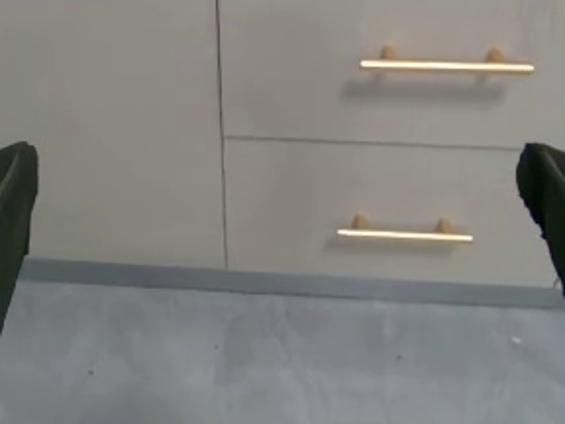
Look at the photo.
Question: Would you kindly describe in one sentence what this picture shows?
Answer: The picture shows the front of a pale cabinet with two gold-coloured bar handles above a grey floor, with dark gripper fingers at the left and right edges.

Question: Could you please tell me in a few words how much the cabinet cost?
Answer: Sorry, the photo can't show that.

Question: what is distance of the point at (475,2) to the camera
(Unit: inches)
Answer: 22.8 in

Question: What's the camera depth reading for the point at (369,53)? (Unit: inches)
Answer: 24.4 in

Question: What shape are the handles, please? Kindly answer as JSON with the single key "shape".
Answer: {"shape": "straight bar"}

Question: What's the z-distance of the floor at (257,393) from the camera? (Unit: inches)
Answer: 31.3 in

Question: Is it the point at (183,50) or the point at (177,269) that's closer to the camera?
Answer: the point at (183,50)

